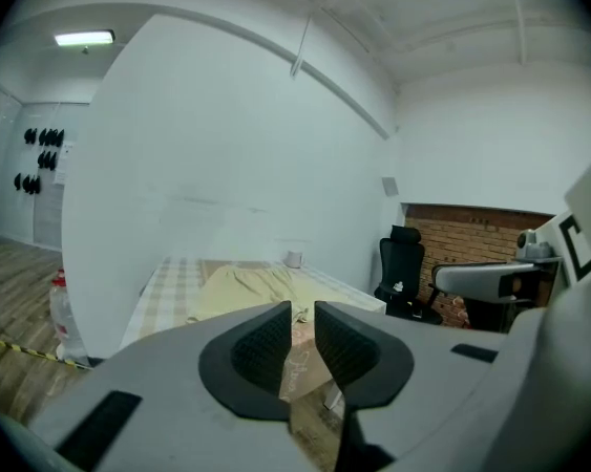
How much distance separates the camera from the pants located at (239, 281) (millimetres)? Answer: Close to 587 mm.
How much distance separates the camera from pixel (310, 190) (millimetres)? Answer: Close to 1000 mm.
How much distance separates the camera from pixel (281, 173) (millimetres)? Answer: Close to 872 mm.
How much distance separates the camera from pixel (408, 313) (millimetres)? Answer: Close to 1064 mm.
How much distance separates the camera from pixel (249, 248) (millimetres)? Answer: Close to 842 mm.
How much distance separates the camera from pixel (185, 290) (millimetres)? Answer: Close to 430 mm.
